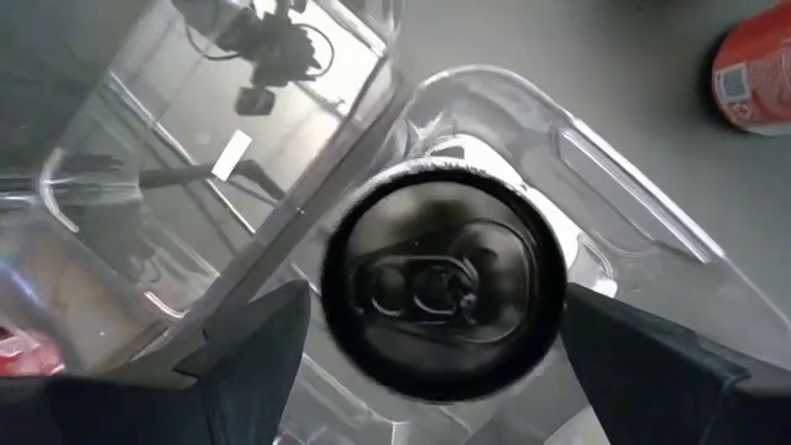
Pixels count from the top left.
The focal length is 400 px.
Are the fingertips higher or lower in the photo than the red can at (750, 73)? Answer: In the photo, the fingertips appear lower than the red can at (750, 73).
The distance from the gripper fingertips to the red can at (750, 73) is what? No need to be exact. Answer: Around 20 cm, I'd say.
